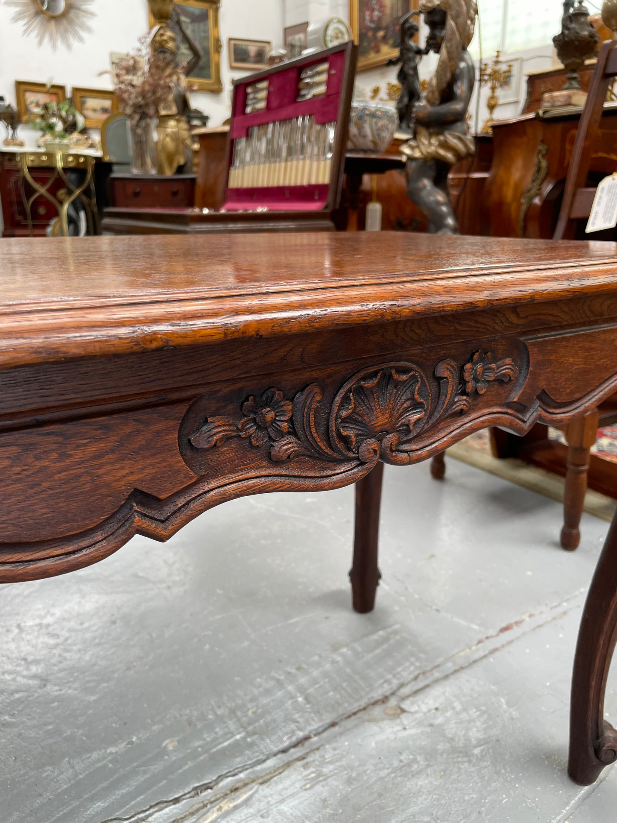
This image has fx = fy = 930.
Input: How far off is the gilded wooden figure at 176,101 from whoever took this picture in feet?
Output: 12.9 ft.
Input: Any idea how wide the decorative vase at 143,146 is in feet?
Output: 0.4 ft.
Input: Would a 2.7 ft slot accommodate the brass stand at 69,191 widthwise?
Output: Yes.
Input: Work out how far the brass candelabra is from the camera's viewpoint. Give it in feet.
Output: 16.1 ft.
